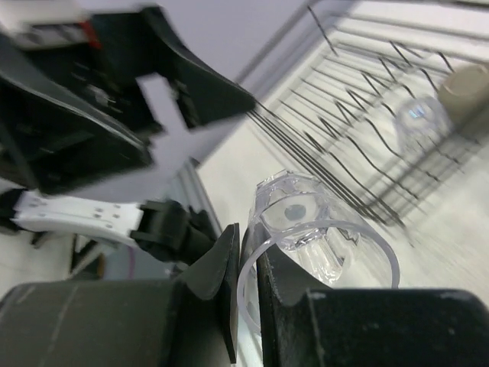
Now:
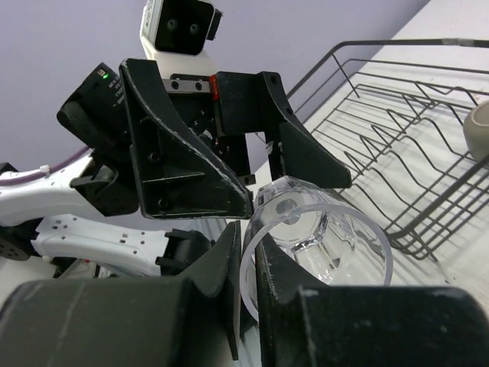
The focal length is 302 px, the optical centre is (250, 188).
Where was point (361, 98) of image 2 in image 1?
[338, 57]
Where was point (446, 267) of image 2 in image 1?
[412, 232]
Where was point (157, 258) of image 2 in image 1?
[132, 231]
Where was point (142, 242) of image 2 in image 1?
[116, 216]
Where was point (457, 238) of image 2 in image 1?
[425, 205]
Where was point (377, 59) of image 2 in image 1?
[356, 15]
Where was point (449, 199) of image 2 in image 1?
[420, 167]
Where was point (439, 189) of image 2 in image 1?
[411, 157]
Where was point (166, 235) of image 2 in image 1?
[141, 207]
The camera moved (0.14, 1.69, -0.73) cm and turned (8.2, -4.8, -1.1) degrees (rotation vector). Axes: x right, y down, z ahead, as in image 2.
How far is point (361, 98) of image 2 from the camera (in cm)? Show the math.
Match in image 1: (338, 57)
Lens distortion: small
Without the rotation = (338, 57) rotated by (-8.2, 4.8, 1.1) degrees = (363, 105)
Shift in y = 105 - 98 = 7 px, too small to triangulate
Depth ≈ 62.6 cm
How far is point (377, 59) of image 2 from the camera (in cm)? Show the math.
Match in image 1: (356, 15)
Lens distortion: small
Without the rotation = (356, 15) rotated by (-8.2, 4.8, 1.1) degrees = (380, 66)
Shift in y = 66 - 59 = 7 px, too small to triangulate
Depth ≈ 67.3 cm
